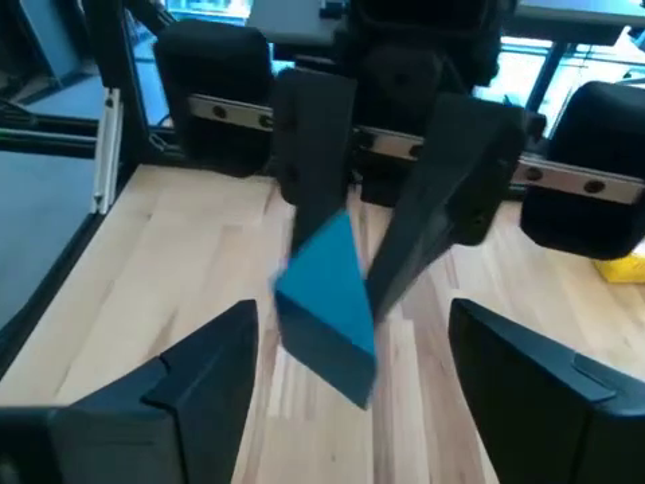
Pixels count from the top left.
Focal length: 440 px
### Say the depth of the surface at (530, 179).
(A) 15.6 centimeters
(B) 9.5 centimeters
(A)

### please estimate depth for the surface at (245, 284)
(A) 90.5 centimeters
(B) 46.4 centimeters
(B)

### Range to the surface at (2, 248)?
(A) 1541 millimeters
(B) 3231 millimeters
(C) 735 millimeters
(A)

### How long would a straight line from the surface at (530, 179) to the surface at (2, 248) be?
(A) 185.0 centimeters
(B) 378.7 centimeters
(A)

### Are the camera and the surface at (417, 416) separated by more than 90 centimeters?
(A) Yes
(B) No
(B)

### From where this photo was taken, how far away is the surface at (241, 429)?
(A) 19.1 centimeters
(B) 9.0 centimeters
(B)

